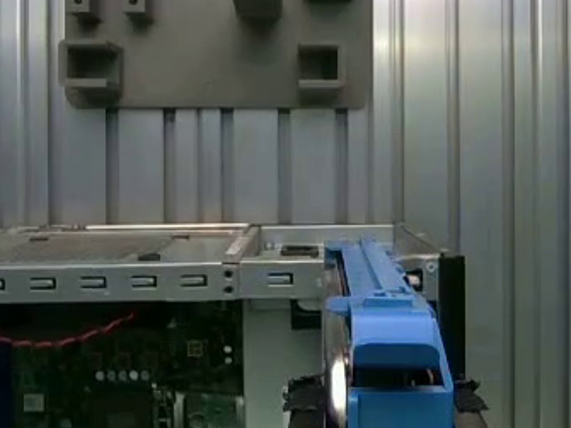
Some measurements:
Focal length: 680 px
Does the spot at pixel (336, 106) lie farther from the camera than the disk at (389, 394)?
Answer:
Yes
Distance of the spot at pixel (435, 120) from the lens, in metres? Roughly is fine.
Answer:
Roughly 0.47 metres
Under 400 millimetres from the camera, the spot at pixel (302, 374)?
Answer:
Yes
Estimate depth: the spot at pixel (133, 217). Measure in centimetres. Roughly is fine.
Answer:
Roughly 48 centimetres
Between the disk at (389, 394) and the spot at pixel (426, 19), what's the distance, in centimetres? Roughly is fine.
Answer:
Roughly 38 centimetres
